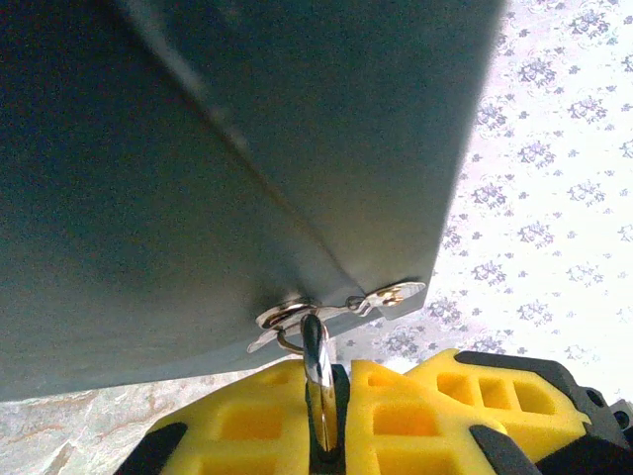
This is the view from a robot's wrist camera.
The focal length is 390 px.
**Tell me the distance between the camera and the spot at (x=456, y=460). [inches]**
approx. 2.3 inches

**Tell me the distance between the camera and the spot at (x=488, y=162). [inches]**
approx. 22.7 inches

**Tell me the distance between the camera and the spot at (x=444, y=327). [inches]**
approx. 23.8 inches

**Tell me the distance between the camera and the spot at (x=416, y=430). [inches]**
approx. 2.8 inches

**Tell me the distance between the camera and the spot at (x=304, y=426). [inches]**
approx. 2.6 inches

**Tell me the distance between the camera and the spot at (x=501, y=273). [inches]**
approx. 22.9 inches

